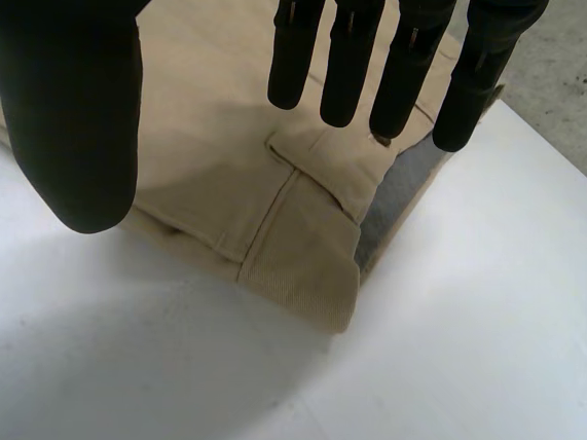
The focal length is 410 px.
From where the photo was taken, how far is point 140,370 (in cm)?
11.2

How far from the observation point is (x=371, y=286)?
0.177 metres

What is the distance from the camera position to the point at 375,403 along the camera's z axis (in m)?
0.144

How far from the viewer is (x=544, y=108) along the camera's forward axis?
529 millimetres

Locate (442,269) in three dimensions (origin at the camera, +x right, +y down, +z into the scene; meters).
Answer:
(0.077, 0.026, 0.209)

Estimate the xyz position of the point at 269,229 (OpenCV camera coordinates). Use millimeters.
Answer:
(-8, 3, 144)

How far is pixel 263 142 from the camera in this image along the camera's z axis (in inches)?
6.86

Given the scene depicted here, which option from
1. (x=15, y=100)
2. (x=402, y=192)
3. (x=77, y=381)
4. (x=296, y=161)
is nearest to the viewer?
(x=15, y=100)

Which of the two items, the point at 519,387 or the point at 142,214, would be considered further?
the point at 519,387

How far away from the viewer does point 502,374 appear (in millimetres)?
185

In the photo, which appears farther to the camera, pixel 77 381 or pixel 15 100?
pixel 77 381

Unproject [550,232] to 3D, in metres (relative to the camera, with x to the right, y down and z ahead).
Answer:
(0.199, 0.010, 0.313)

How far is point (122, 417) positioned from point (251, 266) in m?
0.055

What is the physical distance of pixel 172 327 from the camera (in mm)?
122

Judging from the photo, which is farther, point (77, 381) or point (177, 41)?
point (177, 41)

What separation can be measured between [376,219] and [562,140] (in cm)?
45.7

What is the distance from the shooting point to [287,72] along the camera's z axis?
14.9 cm

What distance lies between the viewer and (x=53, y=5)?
0.052 m

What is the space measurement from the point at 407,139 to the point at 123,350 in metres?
0.215

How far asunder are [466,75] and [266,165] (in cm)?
8.0

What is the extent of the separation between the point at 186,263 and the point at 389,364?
0.282 feet

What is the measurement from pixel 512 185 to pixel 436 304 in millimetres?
196

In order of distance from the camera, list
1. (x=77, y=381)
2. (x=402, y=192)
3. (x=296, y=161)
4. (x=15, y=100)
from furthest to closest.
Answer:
(x=402, y=192)
(x=296, y=161)
(x=77, y=381)
(x=15, y=100)
